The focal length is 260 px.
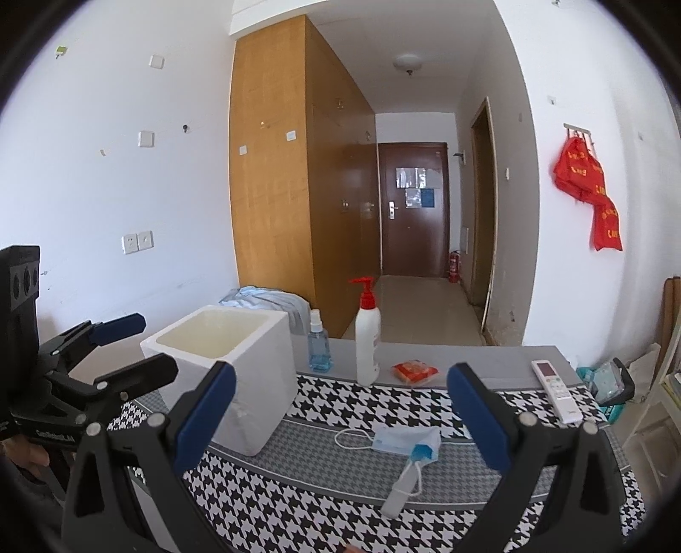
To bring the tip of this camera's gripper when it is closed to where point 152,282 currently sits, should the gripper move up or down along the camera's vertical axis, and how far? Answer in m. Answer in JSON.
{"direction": "up", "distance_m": 0.070}

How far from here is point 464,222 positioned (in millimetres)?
3092

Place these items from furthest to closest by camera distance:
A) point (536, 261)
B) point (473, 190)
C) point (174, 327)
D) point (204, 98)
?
point (473, 190)
point (204, 98)
point (536, 261)
point (174, 327)

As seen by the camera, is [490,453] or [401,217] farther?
[401,217]

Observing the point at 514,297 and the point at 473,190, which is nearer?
the point at 514,297

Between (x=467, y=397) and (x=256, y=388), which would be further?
(x=256, y=388)

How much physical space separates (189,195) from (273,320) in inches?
51.00

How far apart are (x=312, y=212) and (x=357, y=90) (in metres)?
1.967

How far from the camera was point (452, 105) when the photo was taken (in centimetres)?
268.8

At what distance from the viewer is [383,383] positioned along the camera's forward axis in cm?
46.5

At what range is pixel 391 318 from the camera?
2.527m

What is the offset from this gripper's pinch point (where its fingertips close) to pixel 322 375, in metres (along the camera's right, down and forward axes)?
(-0.037, 0.135, 0.372)

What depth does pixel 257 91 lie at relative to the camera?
1.295m

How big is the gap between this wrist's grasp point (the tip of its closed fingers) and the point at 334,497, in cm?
24.3

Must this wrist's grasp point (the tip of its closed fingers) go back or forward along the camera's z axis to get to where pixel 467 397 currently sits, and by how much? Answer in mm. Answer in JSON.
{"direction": "back", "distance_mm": 44}

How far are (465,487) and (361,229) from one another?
2607mm

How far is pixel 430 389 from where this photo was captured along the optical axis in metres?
0.430

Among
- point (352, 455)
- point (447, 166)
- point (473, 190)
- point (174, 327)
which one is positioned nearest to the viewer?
point (352, 455)

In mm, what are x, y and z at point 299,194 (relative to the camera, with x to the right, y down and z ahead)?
(-243, -556, 1448)

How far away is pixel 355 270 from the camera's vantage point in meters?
2.506

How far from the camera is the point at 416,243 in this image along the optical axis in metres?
3.738

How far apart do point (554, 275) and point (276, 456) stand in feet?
4.781

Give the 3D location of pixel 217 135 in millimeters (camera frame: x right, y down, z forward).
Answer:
(-809, -1010, 1348)

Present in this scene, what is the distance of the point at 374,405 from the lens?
1.337ft

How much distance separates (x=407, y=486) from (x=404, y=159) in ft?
12.873

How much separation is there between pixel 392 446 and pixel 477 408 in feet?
0.956

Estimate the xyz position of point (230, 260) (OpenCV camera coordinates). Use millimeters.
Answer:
(-752, -197, 1667)
